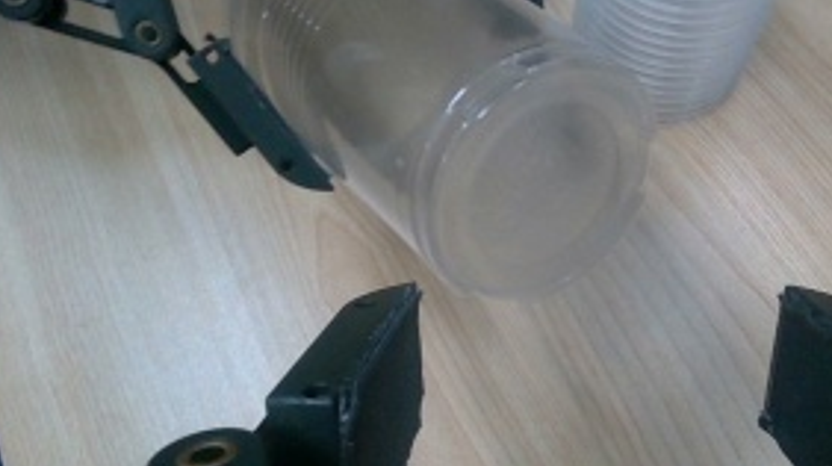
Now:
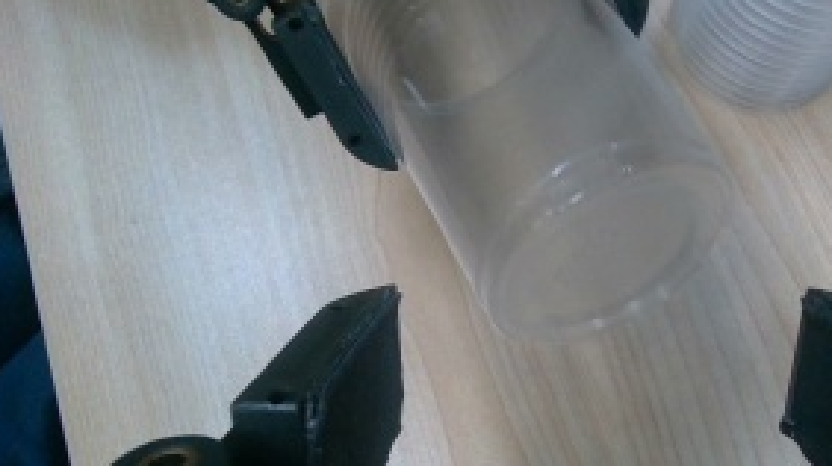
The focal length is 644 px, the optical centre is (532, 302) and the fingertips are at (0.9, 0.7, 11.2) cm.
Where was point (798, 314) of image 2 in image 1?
[773, 310]
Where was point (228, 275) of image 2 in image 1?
[181, 361]
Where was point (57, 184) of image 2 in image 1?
[5, 303]
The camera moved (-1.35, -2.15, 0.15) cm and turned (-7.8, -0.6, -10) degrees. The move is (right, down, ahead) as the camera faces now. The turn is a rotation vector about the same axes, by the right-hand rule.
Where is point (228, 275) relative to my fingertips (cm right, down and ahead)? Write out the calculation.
Match in image 1: (181, 361)
Lens distortion: small
Without the rotation = (181, 361) rotated by (7.8, 0.6, 10) degrees = (191, 212)
Shift in y = 212 - 275 = -63 px
Pixels from centre = 212 - 302 = -90 px
Depth = (focal length × move down - pixels from centre × move ahead) / shift = (644 × (-2.15) - (-90) × 0.15) / (-63) = (-1384.6 - (-13.5)) / (-63) = -1371.1 / (-63) = 21.8 cm
Right of the camera = (x - centre x) × depth / focal length = (228 - 532) × 21.8 / 644 = -10.3 cm
Down from the camera = (y - centre y) × depth / focal length = (275 - 302) × 21.8 / 644 = -0.9 cm
Offset = (right, down, depth) - fingertips = (-10.3, -0.9, 21.8) - (0.9, 0.7, 11.2) = (-11.2, -1.6, 10.6) cm
Would the fingertips close on that exact spot? no
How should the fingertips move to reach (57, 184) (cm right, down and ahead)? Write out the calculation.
Match in image 1: (5, 303)
Lens distortion: small
Without the rotation = (5, 303) rotated by (7.8, 0.6, 10) degrees = (22, 123)
Shift in y = 123 - 184 = -61 px
Pixels from centre = 123 - 302 = -179 px
Depth = (focal length × move down - pixels from centre × move ahead) / shift = (644 × (-2.15) - (-179) × 0.15) / (-61) = (-1384.6 - (-26.85)) / (-61) = -1357.75 / (-61) = 22.3 cm
Right of the camera ≈ -16.6 cm
Down from the camera ≈ -4.1 cm
Offset = (right, down, depth) - fingertips = (-16.6, -4.1, 22.3) - (0.9, 0.7, 11.2) = (-17.5, -4.8, 11.1) cm
Would the fingertips close on that exact spot? no
